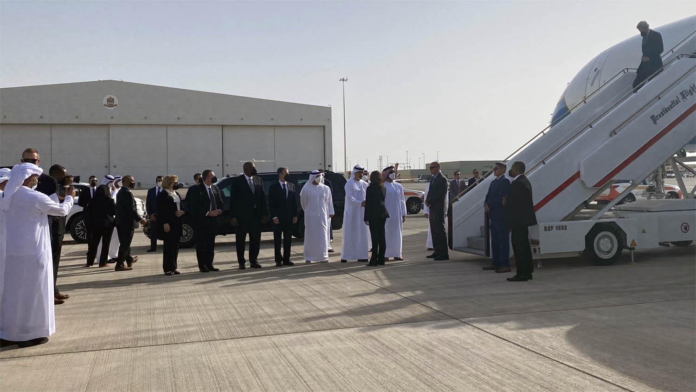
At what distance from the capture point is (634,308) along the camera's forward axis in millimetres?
6781

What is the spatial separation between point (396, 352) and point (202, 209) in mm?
6064

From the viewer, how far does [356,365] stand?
4.91m

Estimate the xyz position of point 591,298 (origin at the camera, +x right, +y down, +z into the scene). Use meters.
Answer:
(3.08, 1.30, 7.39)

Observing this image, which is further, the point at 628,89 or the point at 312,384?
the point at 628,89

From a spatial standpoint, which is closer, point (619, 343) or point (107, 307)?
point (619, 343)

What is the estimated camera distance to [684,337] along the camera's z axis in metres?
5.55

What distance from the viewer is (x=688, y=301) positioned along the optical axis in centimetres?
709

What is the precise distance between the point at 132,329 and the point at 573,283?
6.07 meters

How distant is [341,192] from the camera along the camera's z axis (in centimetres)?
1628

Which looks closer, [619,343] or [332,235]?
[619,343]

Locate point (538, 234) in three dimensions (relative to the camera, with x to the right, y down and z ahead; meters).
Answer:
(3.15, 0.64, 9.66)

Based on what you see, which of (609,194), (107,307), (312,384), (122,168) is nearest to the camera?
(312,384)

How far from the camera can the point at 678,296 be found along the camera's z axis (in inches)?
291

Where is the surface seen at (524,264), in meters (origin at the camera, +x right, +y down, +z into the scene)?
(2.66, 1.03, 8.80)

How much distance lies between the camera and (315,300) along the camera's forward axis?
7.70 meters

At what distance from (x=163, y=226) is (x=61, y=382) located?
571 cm

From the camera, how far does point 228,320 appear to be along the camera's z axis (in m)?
6.65

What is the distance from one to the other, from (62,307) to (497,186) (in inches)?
263

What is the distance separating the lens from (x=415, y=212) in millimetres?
26531

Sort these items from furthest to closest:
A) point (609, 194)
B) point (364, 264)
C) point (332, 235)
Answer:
1. point (609, 194)
2. point (332, 235)
3. point (364, 264)

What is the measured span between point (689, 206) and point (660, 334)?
6167mm

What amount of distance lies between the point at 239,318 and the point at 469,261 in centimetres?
577
